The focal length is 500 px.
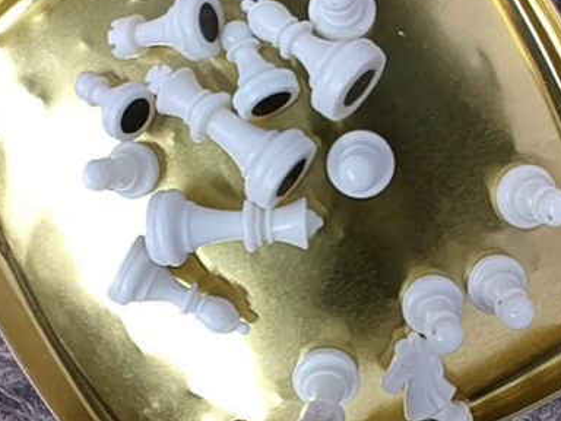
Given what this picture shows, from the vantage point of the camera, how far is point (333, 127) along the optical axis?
11.9 cm

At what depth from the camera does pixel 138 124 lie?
125 millimetres

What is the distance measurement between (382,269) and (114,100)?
79 mm

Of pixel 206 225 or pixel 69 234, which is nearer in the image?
pixel 206 225

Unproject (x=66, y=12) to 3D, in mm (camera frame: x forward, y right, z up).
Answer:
(127, -62, 55)

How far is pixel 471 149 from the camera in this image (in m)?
0.116

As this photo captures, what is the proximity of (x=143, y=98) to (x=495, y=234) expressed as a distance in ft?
0.312

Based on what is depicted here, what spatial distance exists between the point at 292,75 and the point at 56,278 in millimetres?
95

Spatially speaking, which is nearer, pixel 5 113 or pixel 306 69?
pixel 306 69

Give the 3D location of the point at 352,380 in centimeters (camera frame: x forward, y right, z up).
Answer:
(12.7, 1.9, -4.5)

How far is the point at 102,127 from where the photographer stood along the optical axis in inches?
5.16

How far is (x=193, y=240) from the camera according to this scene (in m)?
0.119

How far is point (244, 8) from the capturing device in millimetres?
114

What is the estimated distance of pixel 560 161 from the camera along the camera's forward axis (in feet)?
0.370

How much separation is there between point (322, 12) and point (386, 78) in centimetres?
2.2

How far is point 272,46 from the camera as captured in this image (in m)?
0.114

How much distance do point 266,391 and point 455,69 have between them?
10.1cm

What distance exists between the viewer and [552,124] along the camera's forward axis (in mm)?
111

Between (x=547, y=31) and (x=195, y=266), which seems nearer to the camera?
(x=547, y=31)

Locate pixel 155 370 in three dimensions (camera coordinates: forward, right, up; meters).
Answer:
(0.143, -0.038, -0.048)

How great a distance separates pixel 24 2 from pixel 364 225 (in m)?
0.117
